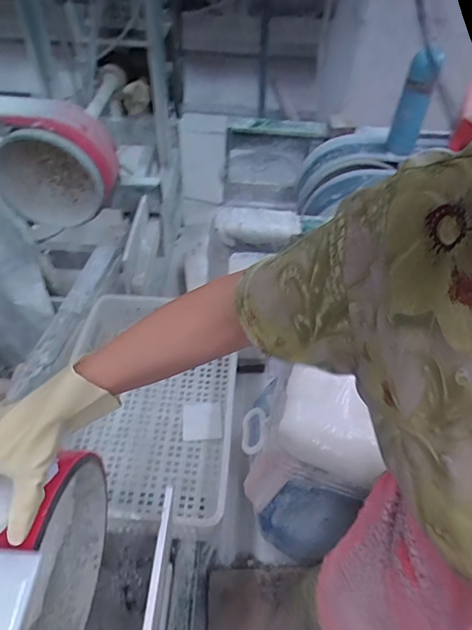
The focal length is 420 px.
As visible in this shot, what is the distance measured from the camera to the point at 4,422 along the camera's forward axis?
14.83 inches

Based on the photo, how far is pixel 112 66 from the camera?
4.702ft

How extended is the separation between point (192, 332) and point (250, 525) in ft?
3.102

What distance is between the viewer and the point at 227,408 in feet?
3.521

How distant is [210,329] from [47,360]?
2.696 feet

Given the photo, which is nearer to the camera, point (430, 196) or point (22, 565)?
point (430, 196)

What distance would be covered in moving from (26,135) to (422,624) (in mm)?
1109

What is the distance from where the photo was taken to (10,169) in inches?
40.78

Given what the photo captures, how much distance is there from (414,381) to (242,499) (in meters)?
1.048

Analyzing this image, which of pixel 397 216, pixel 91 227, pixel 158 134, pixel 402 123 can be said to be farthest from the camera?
pixel 158 134

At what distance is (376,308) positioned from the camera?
246mm

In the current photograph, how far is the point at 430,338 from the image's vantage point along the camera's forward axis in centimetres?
22.2

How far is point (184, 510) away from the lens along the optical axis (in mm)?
969

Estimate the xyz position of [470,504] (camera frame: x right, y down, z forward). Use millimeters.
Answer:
(119, 96, 214)

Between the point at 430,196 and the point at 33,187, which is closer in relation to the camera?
the point at 430,196

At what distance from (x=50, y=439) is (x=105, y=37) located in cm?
142.4

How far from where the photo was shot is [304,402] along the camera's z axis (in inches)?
26.95

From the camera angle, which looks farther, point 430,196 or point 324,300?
point 324,300

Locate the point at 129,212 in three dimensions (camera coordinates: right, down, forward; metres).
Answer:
(-0.365, -0.349, 1.441)

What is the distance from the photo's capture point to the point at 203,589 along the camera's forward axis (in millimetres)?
1061

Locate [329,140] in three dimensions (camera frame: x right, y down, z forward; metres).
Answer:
(0.247, -0.458, 1.111)

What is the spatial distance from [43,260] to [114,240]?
0.801ft

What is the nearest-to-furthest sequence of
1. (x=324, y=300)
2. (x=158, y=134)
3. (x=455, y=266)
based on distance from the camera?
(x=455, y=266), (x=324, y=300), (x=158, y=134)
